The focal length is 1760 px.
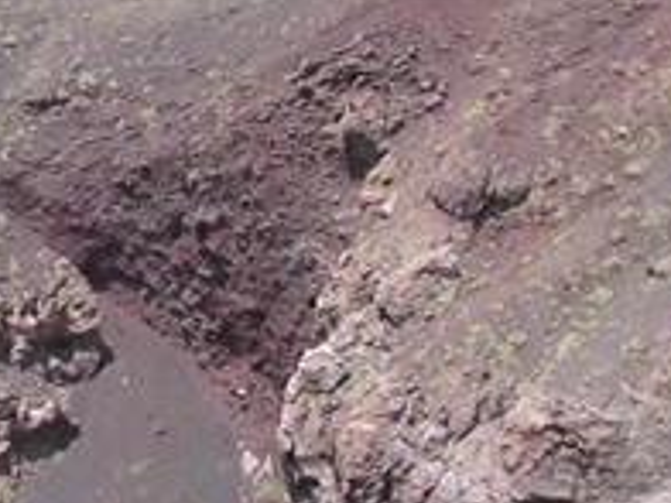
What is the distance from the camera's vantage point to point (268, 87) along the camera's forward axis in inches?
1347

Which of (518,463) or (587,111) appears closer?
(518,463)

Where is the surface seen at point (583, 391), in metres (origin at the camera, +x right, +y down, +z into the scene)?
(3.38, 1.93, 24.38)

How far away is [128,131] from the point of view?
1392 inches

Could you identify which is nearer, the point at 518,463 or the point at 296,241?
the point at 518,463

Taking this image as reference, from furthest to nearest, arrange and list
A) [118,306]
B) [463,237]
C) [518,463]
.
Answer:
[118,306] → [463,237] → [518,463]

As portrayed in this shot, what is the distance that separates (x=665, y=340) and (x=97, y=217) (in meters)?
14.4

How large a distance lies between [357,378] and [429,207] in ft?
11.5

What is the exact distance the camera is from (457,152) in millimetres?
30787

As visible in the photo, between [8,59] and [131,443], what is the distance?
31.7 feet

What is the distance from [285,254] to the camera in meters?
33.6

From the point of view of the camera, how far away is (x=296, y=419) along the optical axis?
2998 centimetres

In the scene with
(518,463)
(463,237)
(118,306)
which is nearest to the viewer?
(518,463)

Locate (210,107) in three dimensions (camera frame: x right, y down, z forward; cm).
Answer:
(-246, -280, 3461)

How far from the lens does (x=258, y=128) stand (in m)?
33.9

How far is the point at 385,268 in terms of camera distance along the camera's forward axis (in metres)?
30.6

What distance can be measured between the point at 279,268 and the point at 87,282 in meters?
4.16

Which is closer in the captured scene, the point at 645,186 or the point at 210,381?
the point at 645,186

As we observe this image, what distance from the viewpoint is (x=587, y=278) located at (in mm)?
26541

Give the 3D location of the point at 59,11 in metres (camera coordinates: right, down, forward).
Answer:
(-6.19, -5.37, 39.53)

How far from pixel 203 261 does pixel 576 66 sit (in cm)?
831

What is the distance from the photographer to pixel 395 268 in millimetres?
30237

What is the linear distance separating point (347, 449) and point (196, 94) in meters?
10.1
